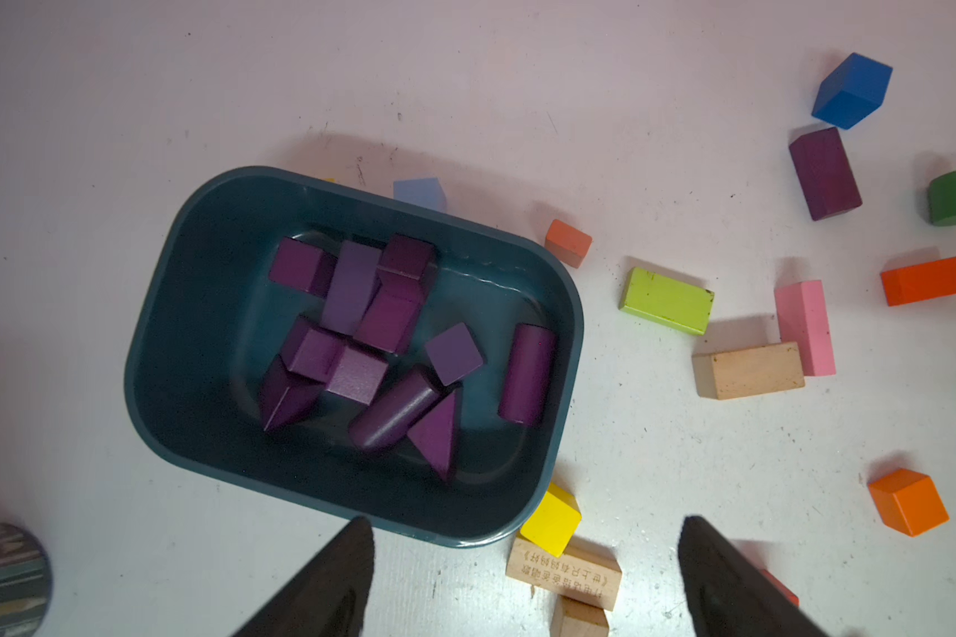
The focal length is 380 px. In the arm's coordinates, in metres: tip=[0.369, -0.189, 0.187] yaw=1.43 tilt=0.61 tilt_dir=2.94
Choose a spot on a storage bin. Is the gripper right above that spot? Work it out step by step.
Storage bin: pixel (179, 370)
Where the gripper would land: (515, 438)
Gap right in the picture ≈ -0.206 m
Gap up in the picture ≈ 0.044 m
Picture right, in the arm's axes = (cos(yaw), sin(yaw)) = (cos(1.43), sin(1.43)) = (0.140, 0.990)
Picture up, in the arm's axes = (-sin(yaw), cos(yaw)) = (-0.990, 0.140)
Move = gap right × picture right + gap up × picture up = -0.206 × (0.140, 0.990) + 0.044 × (-0.990, 0.140) = (-0.072, -0.198) m
Target = tip + move = (0.369, -0.189) + (-0.072, -0.198) = (0.297, -0.387) m
Distance to move = √((-0.072)² + (-0.198)²) = 0.211 m
Lined up (within 0.02 m)? 0.211 ≥ 0.02, so no
